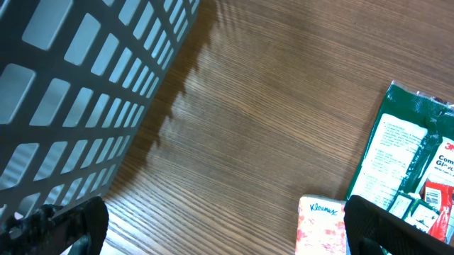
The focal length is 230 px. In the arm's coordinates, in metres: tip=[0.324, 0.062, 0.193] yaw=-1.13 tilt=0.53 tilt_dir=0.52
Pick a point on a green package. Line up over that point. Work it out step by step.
Green package: at (404, 138)
Where the gripper would land: (234, 166)
Error right in the picture ≈ 0.208 m
Error up in the picture ≈ 0.038 m
Picture right, in the arm's axes = (cos(yaw), sin(yaw)) = (cos(-1.13), sin(-1.13)) = (0.427, -0.904)
Picture up, in the arm's axes = (-sin(yaw), cos(yaw)) = (0.904, 0.427)
Move = error right × picture right + error up × picture up = 0.208 × (0.427, -0.904) + 0.038 × (0.904, 0.427) = (0.123, -0.172) m
Goal = tip + move = (0.324, 0.062) + (0.123, -0.172) = (0.447, -0.110) m
Distance to move = √(0.123² + (-0.172)²) = 0.211 m
Already lined up (within 0.02 m)? 0.211 ≥ 0.02, so no
